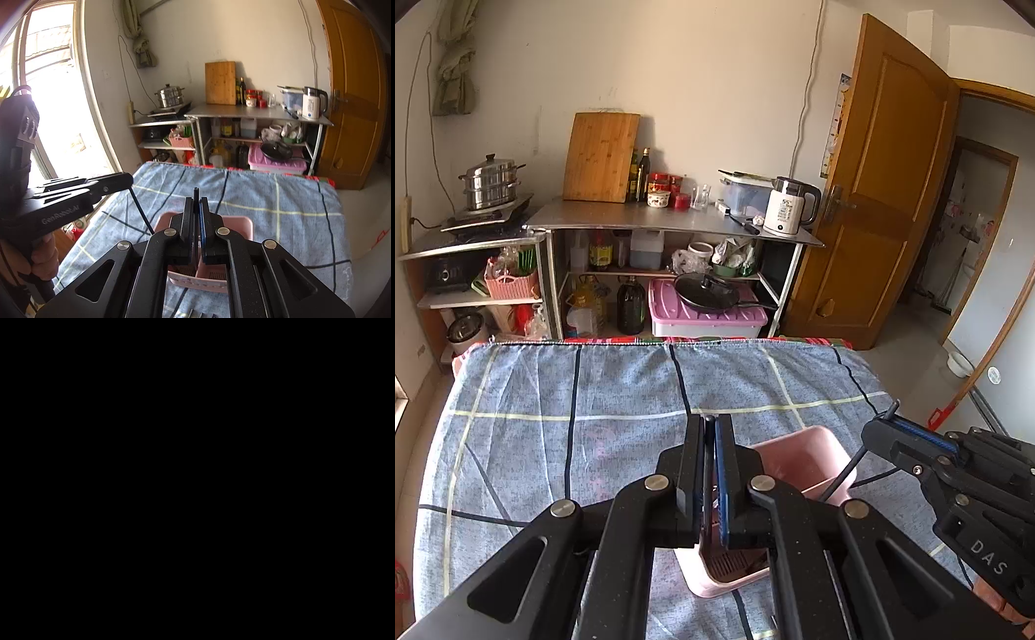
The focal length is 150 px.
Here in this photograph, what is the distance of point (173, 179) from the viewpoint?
1.763 ft

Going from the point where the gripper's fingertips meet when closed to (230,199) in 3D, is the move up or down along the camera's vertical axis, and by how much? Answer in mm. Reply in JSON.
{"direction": "down", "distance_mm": 65}

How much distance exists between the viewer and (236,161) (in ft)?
5.36

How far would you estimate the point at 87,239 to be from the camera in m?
0.34

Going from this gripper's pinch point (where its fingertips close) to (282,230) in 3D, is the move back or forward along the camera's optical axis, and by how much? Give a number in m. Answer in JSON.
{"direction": "forward", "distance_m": 0.168}

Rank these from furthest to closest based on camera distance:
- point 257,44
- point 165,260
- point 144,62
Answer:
point 144,62 → point 257,44 → point 165,260

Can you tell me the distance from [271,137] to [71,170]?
3564mm

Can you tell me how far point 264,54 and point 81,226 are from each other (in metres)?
2.27

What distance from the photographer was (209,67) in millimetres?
1257

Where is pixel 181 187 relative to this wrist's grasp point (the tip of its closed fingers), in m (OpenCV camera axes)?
(-0.042, 0.041, 0.366)

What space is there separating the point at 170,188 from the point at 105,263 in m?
0.45

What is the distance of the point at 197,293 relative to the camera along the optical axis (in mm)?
217

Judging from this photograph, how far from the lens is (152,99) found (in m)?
1.63

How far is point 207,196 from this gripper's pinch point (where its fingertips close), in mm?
324

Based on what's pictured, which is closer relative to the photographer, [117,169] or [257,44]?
[257,44]

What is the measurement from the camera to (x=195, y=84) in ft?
4.72

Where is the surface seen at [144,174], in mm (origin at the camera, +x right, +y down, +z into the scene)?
(-204, 40, 595)

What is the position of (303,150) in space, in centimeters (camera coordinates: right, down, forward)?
(106.2, -13.7, 118.0)

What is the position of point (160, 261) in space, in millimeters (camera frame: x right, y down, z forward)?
(-15, 44, 57)

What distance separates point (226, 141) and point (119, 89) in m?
1.24

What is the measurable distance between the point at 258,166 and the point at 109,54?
1729 millimetres

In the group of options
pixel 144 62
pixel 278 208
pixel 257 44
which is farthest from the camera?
pixel 144 62

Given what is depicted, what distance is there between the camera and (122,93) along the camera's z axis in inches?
49.37

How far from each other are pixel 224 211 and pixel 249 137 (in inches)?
46.48

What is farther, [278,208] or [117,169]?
[117,169]

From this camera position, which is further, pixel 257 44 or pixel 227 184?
pixel 257 44

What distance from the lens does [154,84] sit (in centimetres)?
157.2
